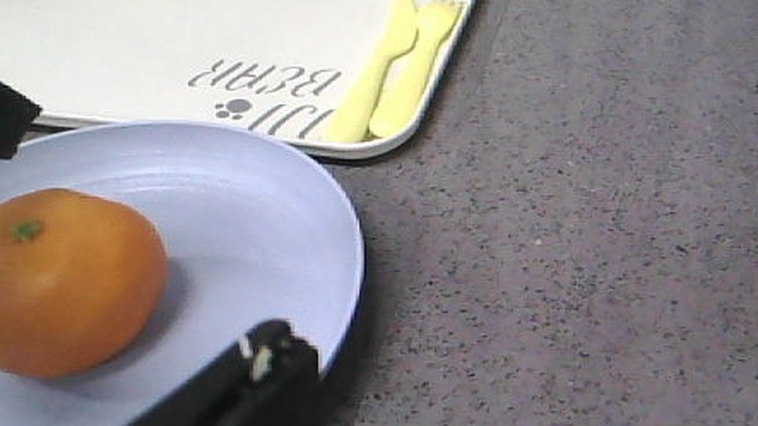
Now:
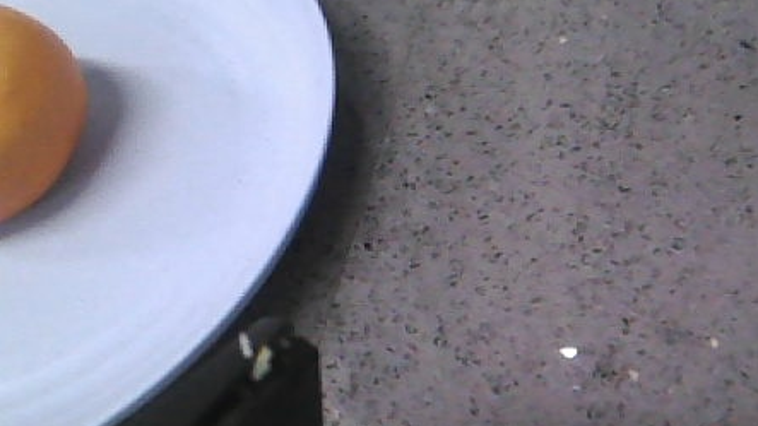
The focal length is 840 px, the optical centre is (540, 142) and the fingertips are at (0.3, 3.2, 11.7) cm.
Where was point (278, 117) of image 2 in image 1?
[313, 295]
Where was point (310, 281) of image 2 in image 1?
[330, 422]
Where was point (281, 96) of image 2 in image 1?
[316, 279]
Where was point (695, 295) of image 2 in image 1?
out of view
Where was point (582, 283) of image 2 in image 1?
out of view
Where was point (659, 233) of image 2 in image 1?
[611, 389]
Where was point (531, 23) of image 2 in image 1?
[513, 229]
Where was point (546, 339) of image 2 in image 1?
out of view
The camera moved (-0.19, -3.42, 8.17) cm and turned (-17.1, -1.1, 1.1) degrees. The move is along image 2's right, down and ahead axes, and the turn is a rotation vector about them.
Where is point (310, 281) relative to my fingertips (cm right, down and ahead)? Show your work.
Match in image 1: (330, 422)
Lens distortion: small
Corrected for the turn = (330, 422) rotated by (17.1, 1.1, -1.1) degrees = (360, 165)
Parallax in y = 165 - 281 = -116 px
Pixels from centre = 165 - 142 = 23 px
Depth = (focal length * move down - pixels from centre * move ahead) / parallax = (840 * (-3.42) - 23 * 8.17) / (-116) = (-2872.8 - 187.91) / (-116) = -3060.71 / (-116) = 26.4 cm
Right of the camera = (x - centre x) * depth / focal length = (310 - 540) * 26.4 / 840 = -7.2 cm
Down from the camera = (y - centre y) * depth / focal length = (281 - 142) * 26.4 / 840 = 4.4 cm
From the fingertips = (right, down, depth) - fingertips = (-7.2, 4.4, 26.4) - (0.3, 3.2, 11.7) = (-7.5, 1.2, 14.7) cm
Between the fingers? no
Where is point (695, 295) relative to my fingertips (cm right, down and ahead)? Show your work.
Match in image 1: out of view, so can't triangulate
Depth by eye ~ 25.1 cm
Right of the camera = (x - centre x) * depth / focal length = (695 - 540) * 25.1 / 840 = 4.6 cm
Down from the camera = (y - centre y) * depth / focal length = (295 - 142) * 25.1 / 840 = 4.6 cm
From the fingertips = (right, down, depth) - fingertips = (4.6, 4.6, 25.1) - (0.3, 3.2, 11.7) = (4.3, 1.4, 13.4) cm
Between the fingers? no
